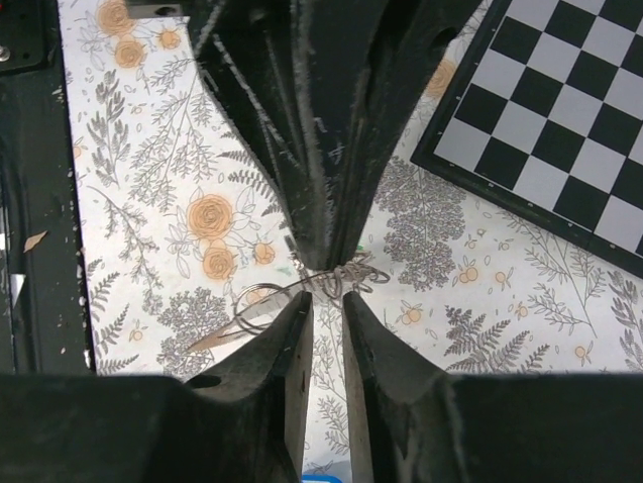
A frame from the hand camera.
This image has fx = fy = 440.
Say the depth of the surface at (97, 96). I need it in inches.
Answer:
I'd estimate 15.8 in.
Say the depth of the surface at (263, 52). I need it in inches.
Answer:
I'd estimate 4.7 in.
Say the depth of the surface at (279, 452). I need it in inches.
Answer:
I'd estimate 2.6 in.
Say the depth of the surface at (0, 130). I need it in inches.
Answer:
I'd estimate 15.6 in.
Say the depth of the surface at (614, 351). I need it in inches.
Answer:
I'd estimate 13.8 in.
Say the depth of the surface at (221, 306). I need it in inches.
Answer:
I'd estimate 14.5 in.
